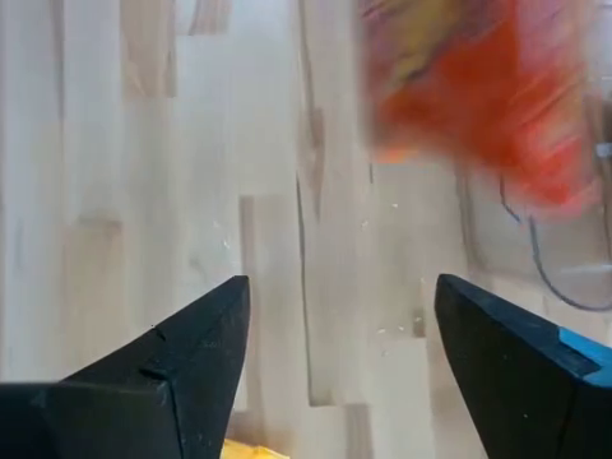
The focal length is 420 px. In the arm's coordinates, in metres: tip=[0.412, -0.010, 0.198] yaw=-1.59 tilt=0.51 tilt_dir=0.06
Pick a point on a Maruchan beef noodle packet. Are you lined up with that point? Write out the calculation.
Maruchan beef noodle packet: at (473, 61)
Spot straight below the gripper: (340, 295)
Error right in the picture ≈ 0.105 m
Error up in the picture ≈ 0.178 m
Picture right, in the arm's axes = (cos(yaw), sin(yaw)) = (cos(-1.59), sin(-1.59)) = (-0.019, -1.000)
Picture up, in the arm's axes = (-sin(yaw), cos(yaw)) = (1.000, -0.019)
Move = error right × picture right + error up × picture up = 0.105 × (-0.019, -1.000) + 0.178 × (1.000, -0.019) = (0.176, -0.108) m
Target = tip + move = (0.412, -0.010) + (0.176, -0.108) = (0.588, -0.118) m
Distance to move = √(0.176² + (-0.108)²) = 0.206 m
Lined up (within 0.02 m)? 0.206 ≥ 0.02, so no
